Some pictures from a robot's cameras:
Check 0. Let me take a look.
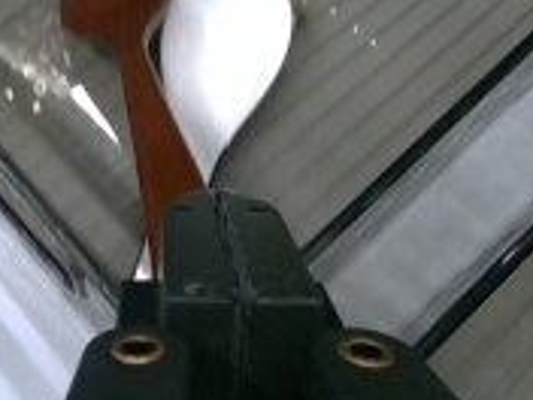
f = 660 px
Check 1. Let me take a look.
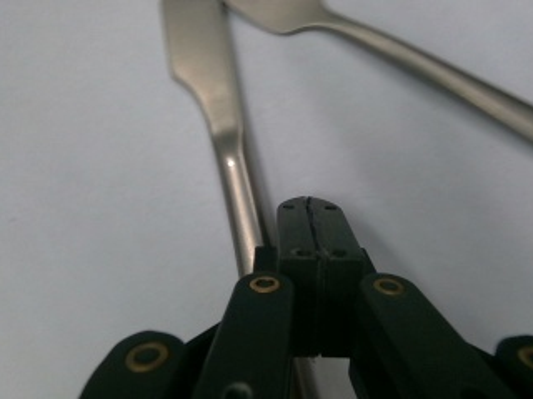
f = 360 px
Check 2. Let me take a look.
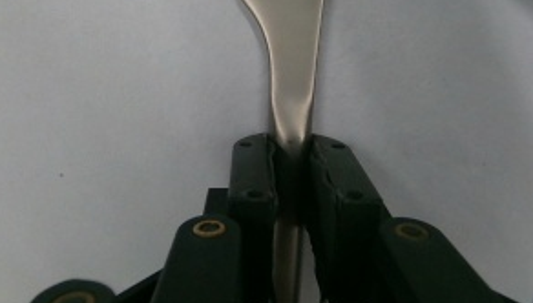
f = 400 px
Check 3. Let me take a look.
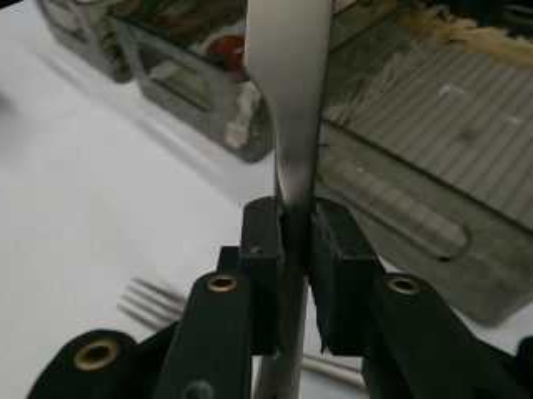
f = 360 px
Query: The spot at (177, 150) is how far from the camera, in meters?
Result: Roughly 0.282 meters from the viewpoint.
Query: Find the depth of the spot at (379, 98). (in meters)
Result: Looks like 0.303 meters.
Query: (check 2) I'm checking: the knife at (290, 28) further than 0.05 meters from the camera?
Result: Yep
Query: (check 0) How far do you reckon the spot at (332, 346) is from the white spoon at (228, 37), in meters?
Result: ~0.167 meters
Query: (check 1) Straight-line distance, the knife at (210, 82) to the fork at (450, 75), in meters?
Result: It's about 0.074 meters.
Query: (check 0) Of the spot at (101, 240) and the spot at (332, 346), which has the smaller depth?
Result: Pretty sure it's the spot at (332, 346).
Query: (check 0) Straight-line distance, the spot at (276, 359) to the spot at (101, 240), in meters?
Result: Estimated: 0.132 meters.
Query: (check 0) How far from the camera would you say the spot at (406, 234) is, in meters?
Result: Somewhere near 0.219 meters.
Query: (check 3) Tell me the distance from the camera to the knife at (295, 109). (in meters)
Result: Around 0.087 meters.
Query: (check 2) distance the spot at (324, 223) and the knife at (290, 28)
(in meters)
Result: roughly 0.048 meters
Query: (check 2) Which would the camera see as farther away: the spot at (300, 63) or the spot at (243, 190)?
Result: The spot at (300, 63), by depth.
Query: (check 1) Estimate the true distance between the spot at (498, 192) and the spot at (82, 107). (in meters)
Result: I get 0.134 meters.
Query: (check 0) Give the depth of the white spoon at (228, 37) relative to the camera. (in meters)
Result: Maybe 0.227 meters.
